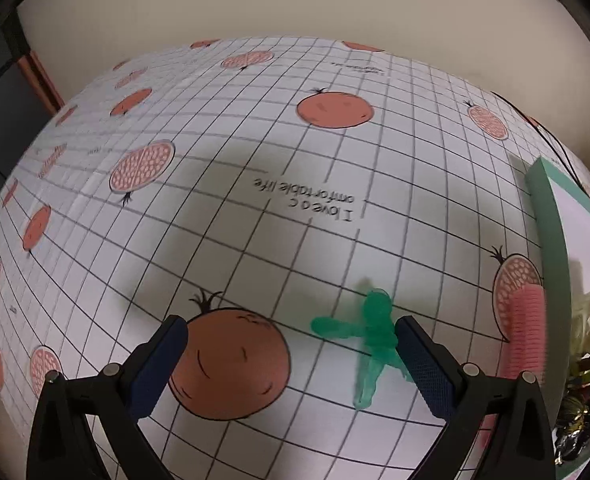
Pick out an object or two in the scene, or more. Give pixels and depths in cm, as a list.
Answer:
- pomegranate-print tablecloth [251,221]: 14.8 cm

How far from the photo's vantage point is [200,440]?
9.0 centimetres

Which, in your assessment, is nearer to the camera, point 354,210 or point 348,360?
point 348,360

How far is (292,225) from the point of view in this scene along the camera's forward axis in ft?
0.477

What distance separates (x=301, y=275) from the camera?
0.131 m

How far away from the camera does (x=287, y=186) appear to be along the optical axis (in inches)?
6.23

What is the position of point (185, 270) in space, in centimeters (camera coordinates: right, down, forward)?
(-6.5, 1.8, 13.5)

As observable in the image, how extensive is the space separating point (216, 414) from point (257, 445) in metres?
0.027

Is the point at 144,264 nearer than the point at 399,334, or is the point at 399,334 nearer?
the point at 399,334

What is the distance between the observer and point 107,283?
0.435 ft

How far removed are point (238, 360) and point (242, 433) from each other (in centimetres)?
4.2

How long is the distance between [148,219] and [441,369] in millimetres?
189

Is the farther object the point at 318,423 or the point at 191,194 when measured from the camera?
the point at 191,194

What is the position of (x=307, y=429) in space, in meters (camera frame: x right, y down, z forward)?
(0.007, 0.093, 0.094)

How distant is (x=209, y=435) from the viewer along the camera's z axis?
9.2cm

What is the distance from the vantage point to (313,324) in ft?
0.391

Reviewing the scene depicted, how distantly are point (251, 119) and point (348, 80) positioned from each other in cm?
12.3

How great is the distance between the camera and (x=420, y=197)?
0.496ft
